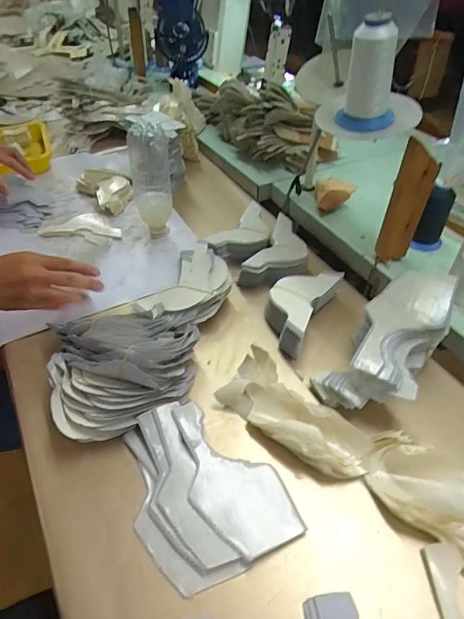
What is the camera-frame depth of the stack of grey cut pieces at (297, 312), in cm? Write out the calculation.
Edge pixels: (339, 272), (287, 357)
Physical size across the view: about 14.8 cm
Size in pixels = sqrt((339 - 287)^2 + (357 - 272)^2) = 100 px
Focal length: about 420 px
Distance from the camera = focal length * physical size / size in pixels = 420 * 14.8 / 100 = 62.2 cm
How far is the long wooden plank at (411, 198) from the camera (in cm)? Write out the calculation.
Edge pixels: (424, 146), (384, 263)
Physical size across the view: about 18.3 cm
Size in pixels = sqrt((424 - 384)^2 + (263 - 146)^2) = 124 px
Distance from the camera = focal length * physical size / size in pixels = 420 * 18.3 / 124 = 62.0 cm
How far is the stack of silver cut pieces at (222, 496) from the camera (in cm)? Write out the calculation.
Edge pixels: (149, 411), (247, 570)
Physical size across the view: about 20.3 cm
Size in pixels = sqrt((247 - 149)^2 + (570 - 411)^2) = 187 px
Distance from the camera = focal length * physical size / size in pixels = 420 * 20.3 / 187 = 45.6 cm
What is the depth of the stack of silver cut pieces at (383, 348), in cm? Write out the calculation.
Edge pixels: (449, 275), (350, 409)
Physical size across the view: about 20.8 cm
Size in pixels = sqrt((449 - 350)^2 + (409 - 275)^2) = 167 px
Distance from the camera = focal length * physical size / size in pixels = 420 * 20.8 / 167 = 52.3 cm
